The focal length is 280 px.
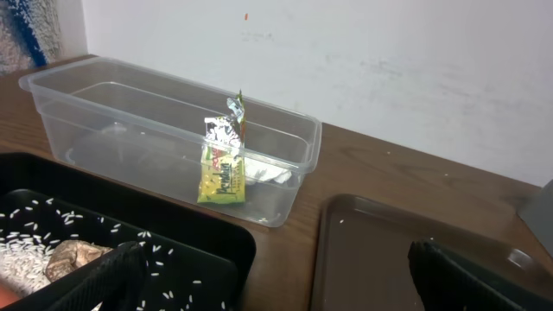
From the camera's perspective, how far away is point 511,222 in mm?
458

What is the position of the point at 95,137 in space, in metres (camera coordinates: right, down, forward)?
(-0.200, -0.020, 0.304)

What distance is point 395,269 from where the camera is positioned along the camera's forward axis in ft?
1.036

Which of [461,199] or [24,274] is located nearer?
[24,274]

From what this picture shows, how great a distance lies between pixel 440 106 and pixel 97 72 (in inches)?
23.62

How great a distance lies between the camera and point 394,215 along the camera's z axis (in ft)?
1.288

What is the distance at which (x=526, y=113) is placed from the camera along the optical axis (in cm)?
53.6

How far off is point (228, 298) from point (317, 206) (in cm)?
17.4

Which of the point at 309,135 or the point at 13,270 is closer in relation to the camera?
the point at 13,270

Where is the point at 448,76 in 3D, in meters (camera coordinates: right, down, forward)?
(0.323, -0.151, 0.531)

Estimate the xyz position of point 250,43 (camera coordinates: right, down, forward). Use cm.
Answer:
(-5.8, -22.8, 56.9)

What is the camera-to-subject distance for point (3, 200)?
275 mm

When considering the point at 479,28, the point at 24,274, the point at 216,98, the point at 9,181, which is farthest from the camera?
the point at 479,28

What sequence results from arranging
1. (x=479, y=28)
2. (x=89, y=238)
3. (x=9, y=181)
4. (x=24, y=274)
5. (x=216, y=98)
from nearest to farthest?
1. (x=24, y=274)
2. (x=89, y=238)
3. (x=9, y=181)
4. (x=216, y=98)
5. (x=479, y=28)

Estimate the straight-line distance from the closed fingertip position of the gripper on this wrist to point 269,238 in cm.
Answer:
22.9

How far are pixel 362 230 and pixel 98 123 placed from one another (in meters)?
0.329

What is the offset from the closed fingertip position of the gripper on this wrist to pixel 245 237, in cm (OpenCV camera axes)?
(-2.9, 4.2, 16.5)

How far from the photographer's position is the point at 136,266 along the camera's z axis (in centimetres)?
8.9

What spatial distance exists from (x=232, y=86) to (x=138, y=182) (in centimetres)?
35.0

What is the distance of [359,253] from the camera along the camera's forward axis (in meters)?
0.324

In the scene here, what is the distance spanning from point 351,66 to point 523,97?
325mm

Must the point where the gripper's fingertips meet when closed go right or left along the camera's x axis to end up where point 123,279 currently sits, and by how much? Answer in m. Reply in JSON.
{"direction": "left", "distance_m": 0.045}

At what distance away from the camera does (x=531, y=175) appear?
0.593 metres

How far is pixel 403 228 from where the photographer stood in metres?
0.379

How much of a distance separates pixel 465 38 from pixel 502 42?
2.44 inches

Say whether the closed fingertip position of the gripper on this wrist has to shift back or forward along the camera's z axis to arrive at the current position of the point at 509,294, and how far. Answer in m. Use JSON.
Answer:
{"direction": "back", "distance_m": 0.036}
